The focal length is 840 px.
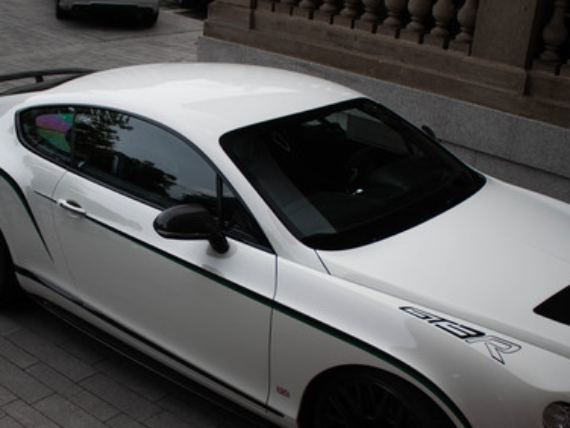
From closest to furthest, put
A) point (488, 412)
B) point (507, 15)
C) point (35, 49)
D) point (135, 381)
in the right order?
point (488, 412), point (135, 381), point (507, 15), point (35, 49)

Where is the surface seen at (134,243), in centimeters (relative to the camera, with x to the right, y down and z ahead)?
(-78, 15, 432)

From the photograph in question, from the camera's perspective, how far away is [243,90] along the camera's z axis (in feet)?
15.6

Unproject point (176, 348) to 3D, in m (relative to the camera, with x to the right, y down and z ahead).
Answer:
(-0.56, 0.69, 4.31)

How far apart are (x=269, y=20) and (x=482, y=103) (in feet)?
8.58

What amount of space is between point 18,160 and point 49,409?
1.47 meters

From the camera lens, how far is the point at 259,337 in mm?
3882

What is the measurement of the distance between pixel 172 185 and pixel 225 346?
871mm

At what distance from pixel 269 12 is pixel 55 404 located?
532 cm

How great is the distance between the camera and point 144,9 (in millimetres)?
14657

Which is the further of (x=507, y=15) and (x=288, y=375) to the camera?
(x=507, y=15)

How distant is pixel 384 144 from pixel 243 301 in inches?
53.8

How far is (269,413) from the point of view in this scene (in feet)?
13.1

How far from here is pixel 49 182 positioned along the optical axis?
476cm

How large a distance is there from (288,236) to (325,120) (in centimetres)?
100

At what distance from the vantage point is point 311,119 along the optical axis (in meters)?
4.58

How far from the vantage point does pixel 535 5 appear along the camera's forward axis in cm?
680

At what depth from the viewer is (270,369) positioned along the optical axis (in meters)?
3.90

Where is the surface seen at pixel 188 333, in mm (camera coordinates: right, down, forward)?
(-484, 599, 4212)

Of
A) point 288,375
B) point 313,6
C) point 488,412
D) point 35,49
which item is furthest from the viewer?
point 35,49

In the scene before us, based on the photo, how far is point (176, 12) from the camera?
660 inches

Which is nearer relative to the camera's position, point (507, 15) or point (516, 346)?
point (516, 346)

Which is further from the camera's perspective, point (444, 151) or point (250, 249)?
point (444, 151)
